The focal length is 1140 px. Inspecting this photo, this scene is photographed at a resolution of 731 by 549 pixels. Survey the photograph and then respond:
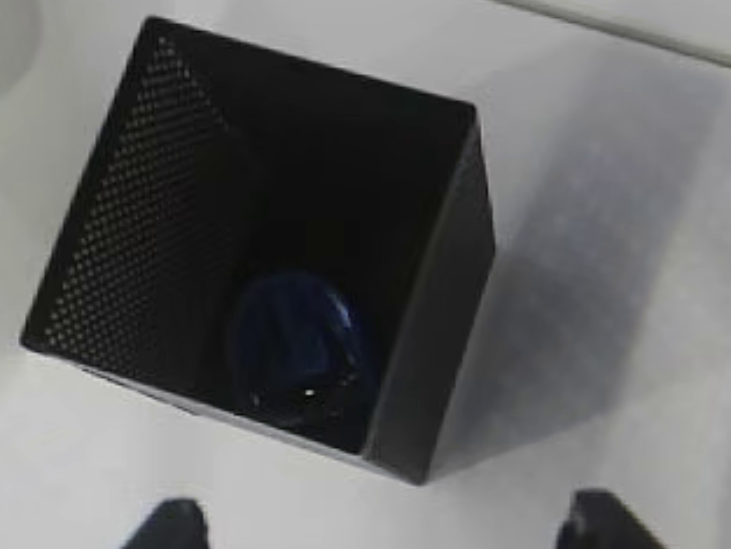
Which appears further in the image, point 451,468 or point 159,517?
point 451,468

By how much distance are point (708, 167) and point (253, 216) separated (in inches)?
5.03

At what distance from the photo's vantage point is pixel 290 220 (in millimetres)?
324

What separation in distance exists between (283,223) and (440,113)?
110mm

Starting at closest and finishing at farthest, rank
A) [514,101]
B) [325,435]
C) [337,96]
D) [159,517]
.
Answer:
[159,517] → [337,96] → [325,435] → [514,101]

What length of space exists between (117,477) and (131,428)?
1.4 cm

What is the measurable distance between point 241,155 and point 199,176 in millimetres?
20

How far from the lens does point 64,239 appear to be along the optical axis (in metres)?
0.22

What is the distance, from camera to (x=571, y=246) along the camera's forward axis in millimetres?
320

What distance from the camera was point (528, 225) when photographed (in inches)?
12.72

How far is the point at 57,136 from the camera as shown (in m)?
0.35

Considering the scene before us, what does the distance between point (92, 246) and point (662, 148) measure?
168 millimetres

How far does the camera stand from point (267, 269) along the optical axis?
326mm

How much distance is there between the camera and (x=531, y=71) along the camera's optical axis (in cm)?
33.4

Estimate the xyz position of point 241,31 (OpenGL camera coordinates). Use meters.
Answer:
(-0.038, 0.074, -0.353)

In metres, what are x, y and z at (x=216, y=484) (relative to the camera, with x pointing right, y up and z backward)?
(-0.042, -0.059, -0.320)

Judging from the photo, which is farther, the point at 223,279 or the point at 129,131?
the point at 223,279

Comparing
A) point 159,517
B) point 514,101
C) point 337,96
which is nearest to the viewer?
point 159,517

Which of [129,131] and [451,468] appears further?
[451,468]

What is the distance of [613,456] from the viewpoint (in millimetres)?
304

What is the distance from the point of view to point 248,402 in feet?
1.01

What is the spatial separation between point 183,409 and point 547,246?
0.371 feet

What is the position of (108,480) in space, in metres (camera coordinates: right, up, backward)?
(-0.073, -0.058, -0.326)
